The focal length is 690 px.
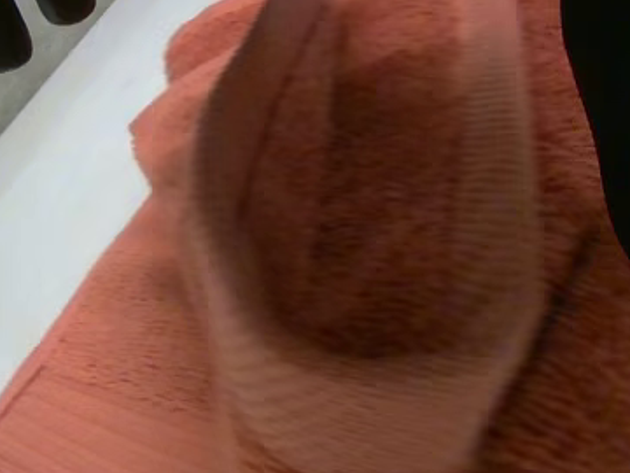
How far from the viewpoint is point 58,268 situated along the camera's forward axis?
30.8 centimetres

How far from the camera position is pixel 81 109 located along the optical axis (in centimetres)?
48.2

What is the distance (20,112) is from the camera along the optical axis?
0.633m

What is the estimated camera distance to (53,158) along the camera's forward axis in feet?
1.439

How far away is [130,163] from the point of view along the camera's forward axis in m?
0.341

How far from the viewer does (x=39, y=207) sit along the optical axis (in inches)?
15.26

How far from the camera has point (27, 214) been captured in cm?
39.5

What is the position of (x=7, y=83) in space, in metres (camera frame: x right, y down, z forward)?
(-0.293, -0.146, 0.633)

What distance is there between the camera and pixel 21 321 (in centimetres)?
29.4

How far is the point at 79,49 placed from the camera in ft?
2.145
